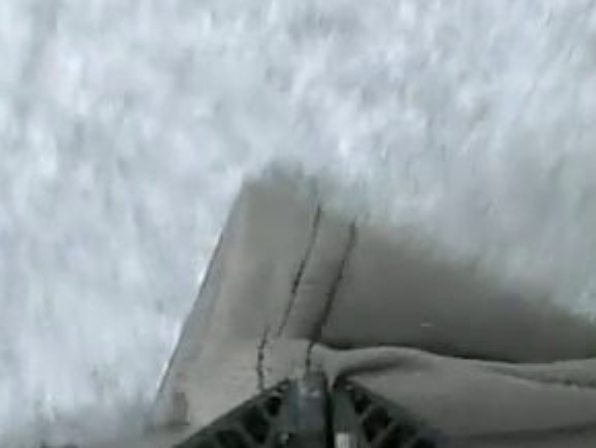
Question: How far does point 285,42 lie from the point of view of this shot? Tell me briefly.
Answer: Point 285,42 sits about 15.5 centimetres away.

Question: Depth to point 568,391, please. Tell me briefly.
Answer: Point 568,391 sits about 14.6 centimetres away.

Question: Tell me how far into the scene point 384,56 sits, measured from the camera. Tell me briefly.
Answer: 15.5 centimetres, roughly.

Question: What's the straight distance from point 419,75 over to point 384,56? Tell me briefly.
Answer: About 0.7 centimetres apart.

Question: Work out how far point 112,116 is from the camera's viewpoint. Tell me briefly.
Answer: The camera is 15.9 centimetres from point 112,116.

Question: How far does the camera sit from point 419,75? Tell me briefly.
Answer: About 15.5 centimetres from the camera.

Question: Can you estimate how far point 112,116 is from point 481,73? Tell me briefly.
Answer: Close to 6.2 centimetres.

